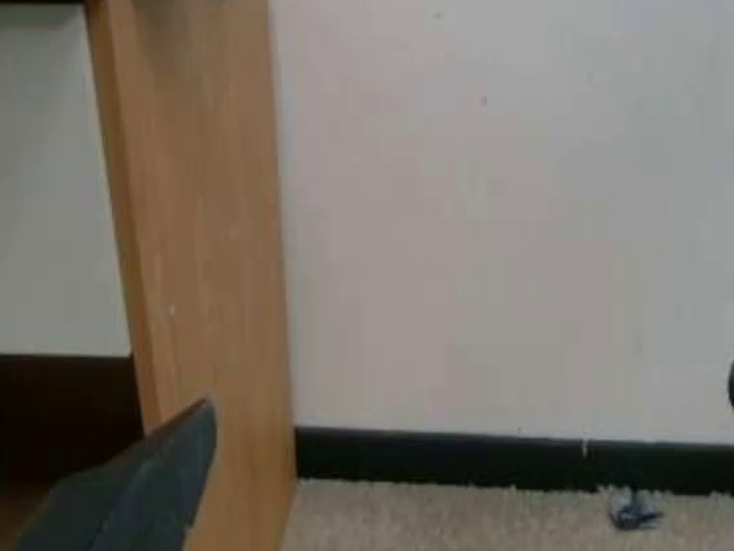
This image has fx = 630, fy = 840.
The depth of point (501,282) exceeds that of point (255,119) by 9.9 centimetres.
The camera is separated from point (652,137) by 66.8 centimetres.
When point (109,235) and point (388,21) are compared by distance to the camera, the closer is point (109,235).
Relative to the camera, point (263,366) sits at a depth of 64.3 centimetres.
Point (607,396) appears at a camera distance of 74.2 centimetres.
